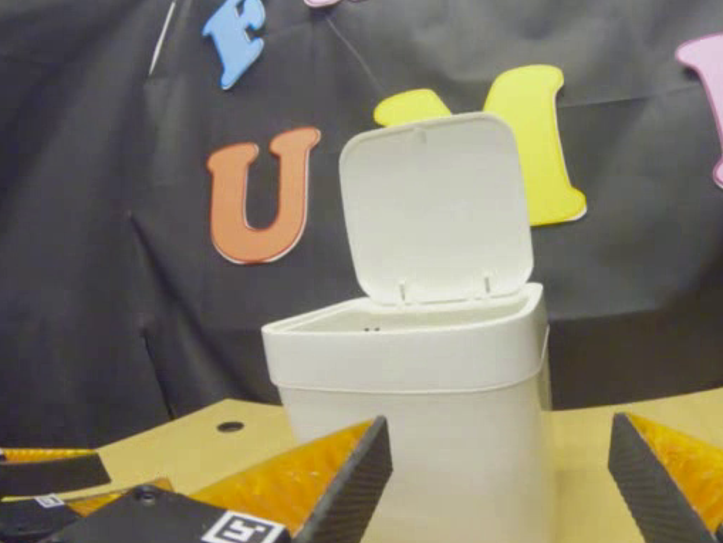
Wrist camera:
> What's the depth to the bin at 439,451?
Estimated at 27.8 centimetres.
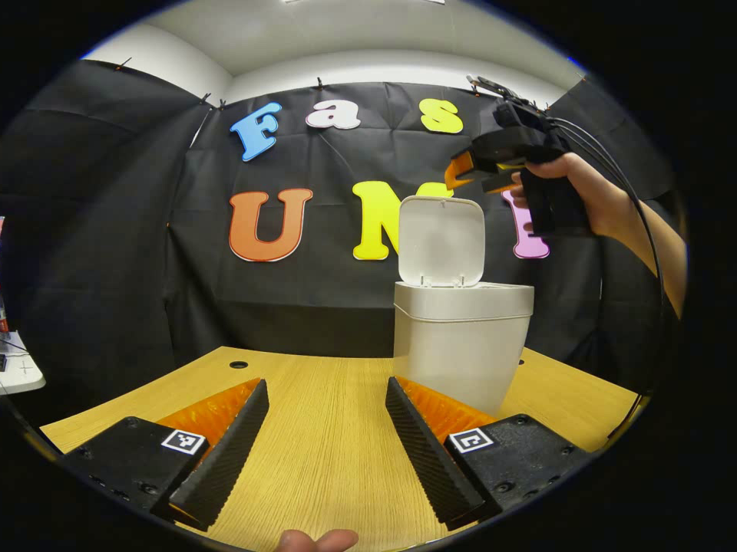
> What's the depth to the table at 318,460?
Estimated at 24.3 centimetres.
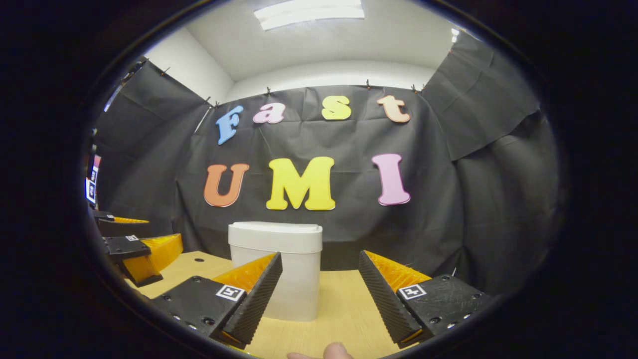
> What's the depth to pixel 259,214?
Estimated at 77.5 centimetres.
